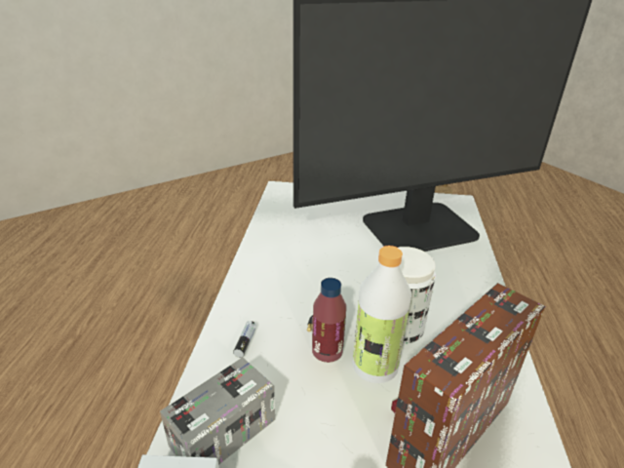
Say the depth of the bottle seen at (329, 322). In inches, please. Use a full sentence.
Answer:
Along the camera's viewing axis, the bottle seen at (329, 322) is 26.4 in out.
How far from the camera would you say the spot at (490, 169) is, in inches? Use a full sentence.
Answer:
The spot at (490, 169) appears at a camera distance of 40.2 in.
Which of the two, the battery seen at (245, 338) or the monitor seen at (424, 101), is further from the camera? Use a full sentence.
Answer:
Ranking the battery seen at (245, 338) and the monitor seen at (424, 101) by depth, the farther comes out as the monitor.
What's the depth to the spot at (546, 77), in inches? Use a full sentence.
Answer:
The estimated depth of the spot at (546, 77) from the camera is 37.2 in.
What's the range from the camera to the spot at (229, 417), in inches? Answer in a sentence.
Answer:
The camera's distance to the spot at (229, 417) comes out to 21.6 in.
Where along the depth axis is the spot at (604, 341), counting from the camera, in inches? Use a full sentence.
Answer:
The distance from the camera to the spot at (604, 341) is 70.6 in.
